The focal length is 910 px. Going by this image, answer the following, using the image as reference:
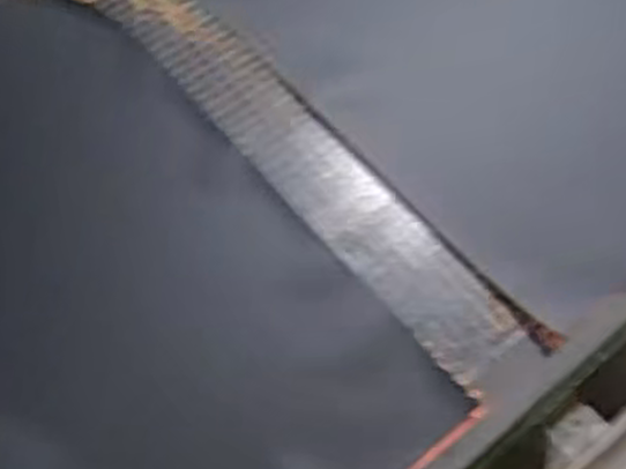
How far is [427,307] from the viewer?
0.635 metres

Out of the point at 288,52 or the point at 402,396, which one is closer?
the point at 402,396

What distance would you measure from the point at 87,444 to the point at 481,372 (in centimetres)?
25.7

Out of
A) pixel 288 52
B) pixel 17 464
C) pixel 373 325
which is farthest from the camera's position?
pixel 288 52

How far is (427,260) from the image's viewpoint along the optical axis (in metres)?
0.651

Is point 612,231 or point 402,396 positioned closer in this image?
point 402,396

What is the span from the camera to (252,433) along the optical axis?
22.81 inches

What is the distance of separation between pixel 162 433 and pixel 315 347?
0.378 feet

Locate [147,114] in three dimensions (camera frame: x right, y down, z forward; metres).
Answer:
(-0.123, -0.089, 0.670)

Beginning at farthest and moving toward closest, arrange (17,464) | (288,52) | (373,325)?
(288,52)
(373,325)
(17,464)

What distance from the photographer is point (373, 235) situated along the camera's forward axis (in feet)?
2.135

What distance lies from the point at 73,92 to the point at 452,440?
1.179 ft

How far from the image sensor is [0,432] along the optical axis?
566 millimetres

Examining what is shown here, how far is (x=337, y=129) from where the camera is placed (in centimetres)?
69.9

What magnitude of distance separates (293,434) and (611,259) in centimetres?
27.0

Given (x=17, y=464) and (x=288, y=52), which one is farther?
(x=288, y=52)

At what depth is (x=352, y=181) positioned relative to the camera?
0.670 meters

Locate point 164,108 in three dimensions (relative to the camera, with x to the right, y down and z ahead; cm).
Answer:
(-11.1, -9.4, 67.1)

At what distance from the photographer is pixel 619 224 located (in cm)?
72.0

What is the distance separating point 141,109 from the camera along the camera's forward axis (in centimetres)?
67.1

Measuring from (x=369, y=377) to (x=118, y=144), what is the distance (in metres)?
0.249

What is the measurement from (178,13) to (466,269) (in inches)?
11.62

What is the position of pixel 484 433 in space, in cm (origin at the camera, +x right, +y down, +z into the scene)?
(10.3, 12.3, 60.0)
